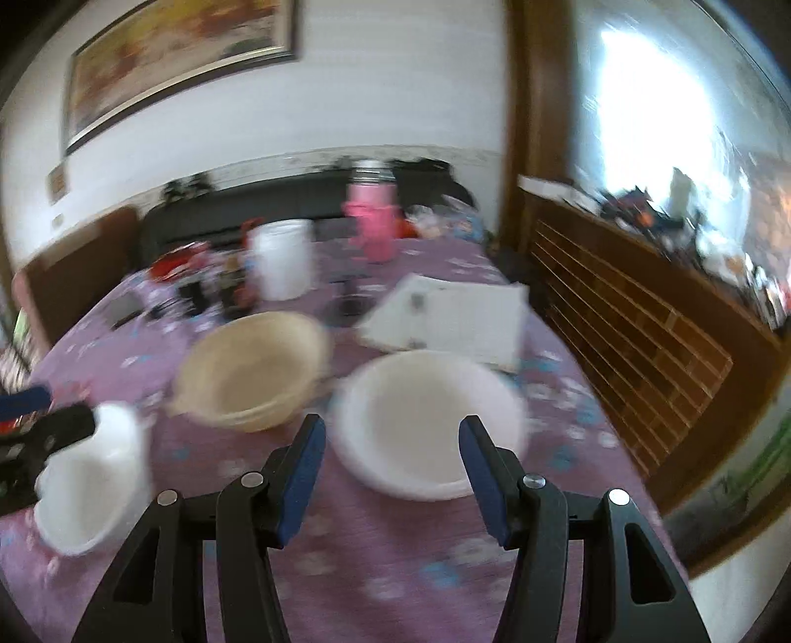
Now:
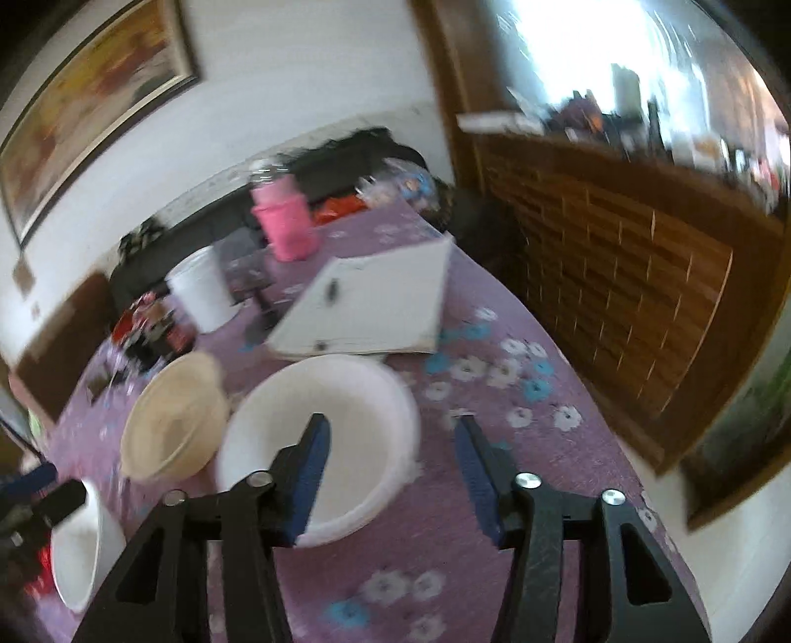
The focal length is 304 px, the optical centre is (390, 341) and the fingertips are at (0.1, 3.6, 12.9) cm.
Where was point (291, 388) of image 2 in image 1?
[406, 373]
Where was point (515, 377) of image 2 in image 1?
[575, 404]
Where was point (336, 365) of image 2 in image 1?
[462, 364]
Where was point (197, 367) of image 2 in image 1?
[294, 326]
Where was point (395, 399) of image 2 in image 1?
[508, 402]
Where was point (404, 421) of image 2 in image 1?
[513, 419]
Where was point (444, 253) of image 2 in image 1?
[518, 300]
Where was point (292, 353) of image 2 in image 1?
[382, 344]
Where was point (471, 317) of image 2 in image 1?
[540, 354]
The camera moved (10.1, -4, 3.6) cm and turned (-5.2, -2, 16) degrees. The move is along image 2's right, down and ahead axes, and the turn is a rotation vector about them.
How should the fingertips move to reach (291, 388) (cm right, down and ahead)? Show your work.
In image 1: (406, 373)
Lens distortion: small
Without the rotation = (406, 373) rotated by (5.2, 2, -16) degrees = (421, 339)
Parallax in x = 421 - 291 = 130 px
Pixels from centre = 421 - 390 = 31 px
Depth = (focal length * move right - pixels from centre * move ahead) / parallax = (304 * 10.1 - 31 * 3.6) / 130 = (3070.4 - 111.6) / 130 = 2958.8 / 130 = 22.8 cm
Right of the camera ≈ -7.8 cm
Down from the camera ≈ 3.7 cm
Offset = (right, down, depth) - fingertips = (-7.8, 3.7, 22.8) - (0.1, 3.6, 12.9) = (-7.9, 0.1, 9.9) cm
Would the fingertips close on that exact spot? no
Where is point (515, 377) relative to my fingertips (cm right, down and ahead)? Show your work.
In image 1: (575, 404)
Lens distortion: too large to triangulate
Depth ≈ 21.9 cm
Right of the camera ≈ 9.6 cm
Down from the camera ≈ 2.8 cm
Offset = (right, down, depth) - fingertips = (9.6, 2.8, 21.9) - (0.1, 3.6, 12.9) = (9.5, -0.8, 9.0) cm
Would the fingertips close on that exact spot? no
